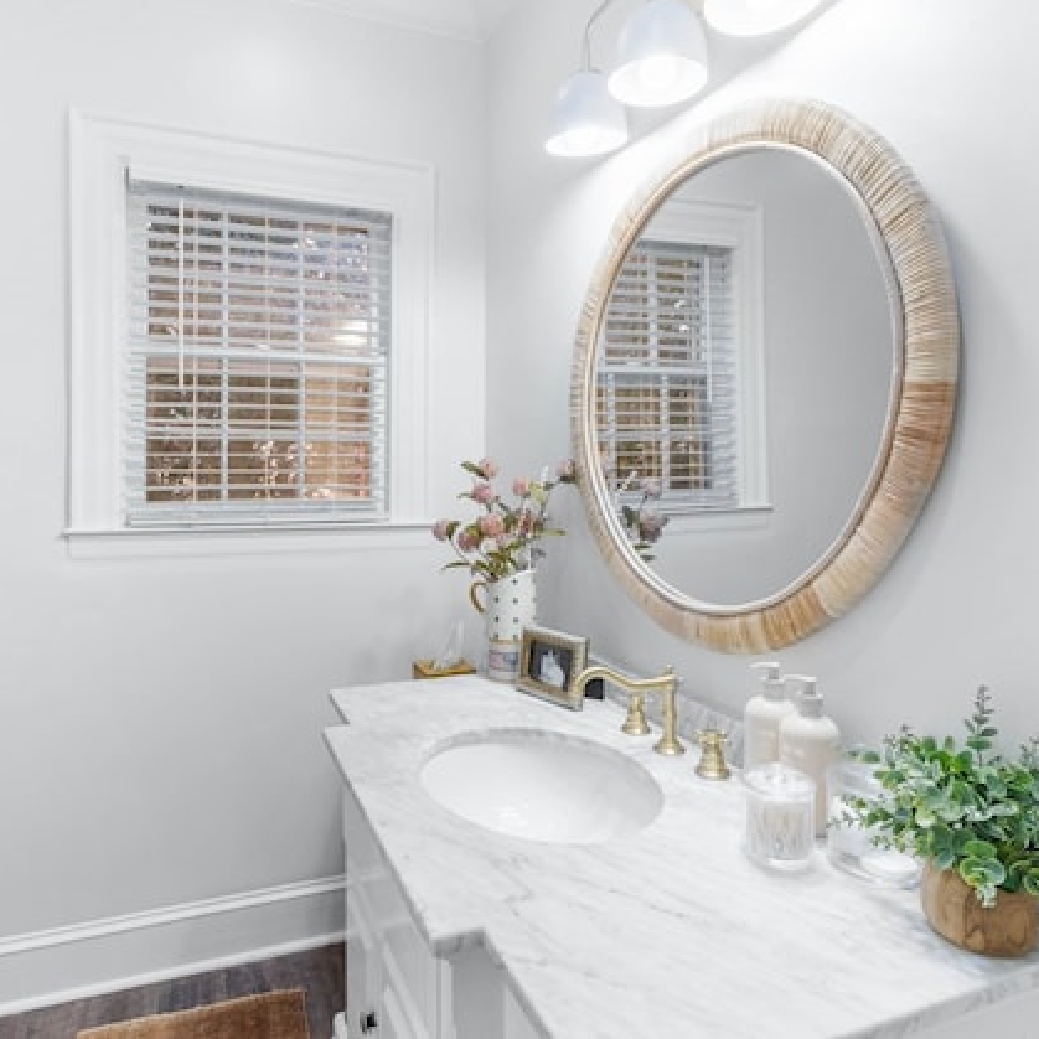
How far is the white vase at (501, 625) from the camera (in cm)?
177.1
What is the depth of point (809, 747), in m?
1.010
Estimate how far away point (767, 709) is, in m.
1.101
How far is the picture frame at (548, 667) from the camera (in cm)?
161.1
